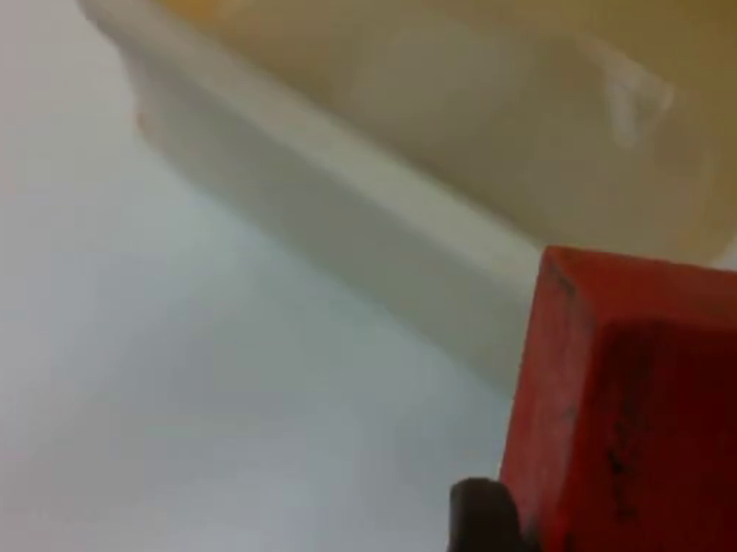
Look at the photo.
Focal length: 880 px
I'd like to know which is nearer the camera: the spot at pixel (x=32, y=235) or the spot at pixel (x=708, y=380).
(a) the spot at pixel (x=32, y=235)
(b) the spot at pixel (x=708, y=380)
b
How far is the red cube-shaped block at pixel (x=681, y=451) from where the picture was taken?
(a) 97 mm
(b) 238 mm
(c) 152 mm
a
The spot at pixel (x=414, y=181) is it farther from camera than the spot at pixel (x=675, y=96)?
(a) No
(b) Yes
a
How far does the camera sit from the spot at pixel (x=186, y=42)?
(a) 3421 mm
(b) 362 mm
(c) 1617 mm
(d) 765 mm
b
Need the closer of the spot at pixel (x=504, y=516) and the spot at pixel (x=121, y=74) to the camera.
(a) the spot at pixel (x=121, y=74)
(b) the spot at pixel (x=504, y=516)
b
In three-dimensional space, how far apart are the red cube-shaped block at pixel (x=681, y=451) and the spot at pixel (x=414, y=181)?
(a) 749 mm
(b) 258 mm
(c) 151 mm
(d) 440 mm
b
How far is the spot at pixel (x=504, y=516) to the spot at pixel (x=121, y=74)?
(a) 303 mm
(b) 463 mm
b
